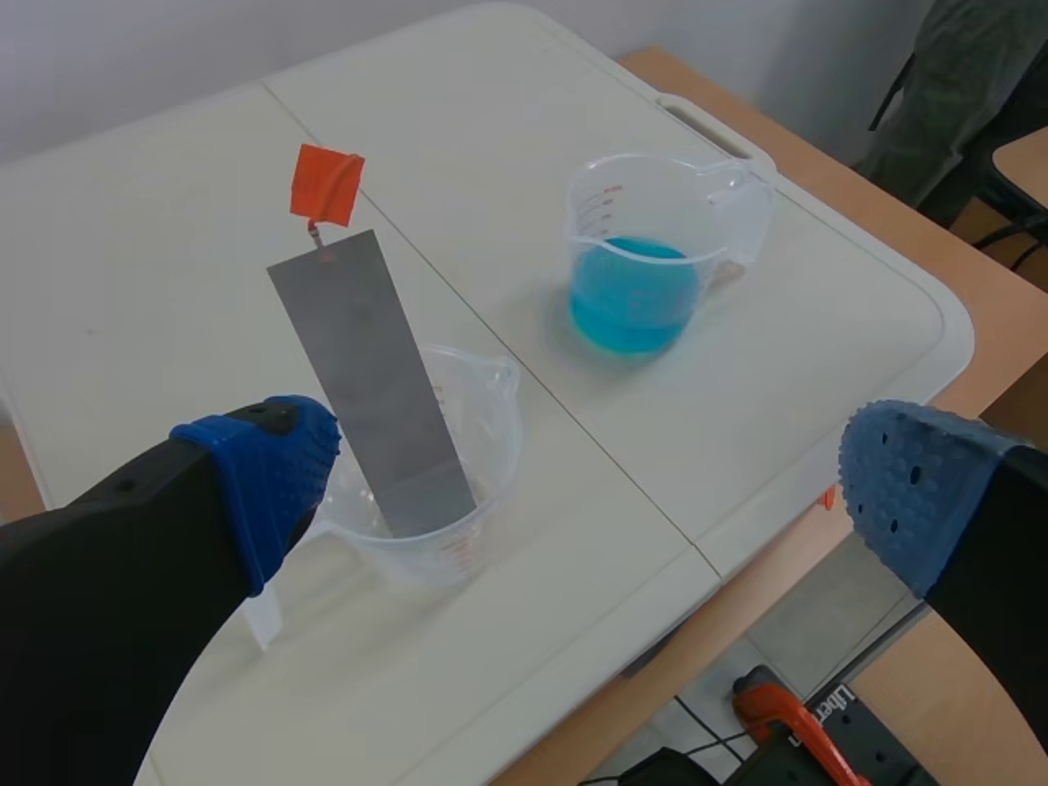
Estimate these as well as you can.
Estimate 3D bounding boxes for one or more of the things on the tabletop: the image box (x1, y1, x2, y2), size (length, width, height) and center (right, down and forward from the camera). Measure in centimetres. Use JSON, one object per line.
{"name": "clear plastic measuring cup", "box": [316, 347, 522, 586], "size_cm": [9.7, 7.1, 8.5], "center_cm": [-4.3, 3.9, 29.5]}
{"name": "clear plastic measuring cup", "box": [565, 154, 773, 352], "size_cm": [13.4, 8.8, 8.3], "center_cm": [9.1, -8.0, 38.1]}

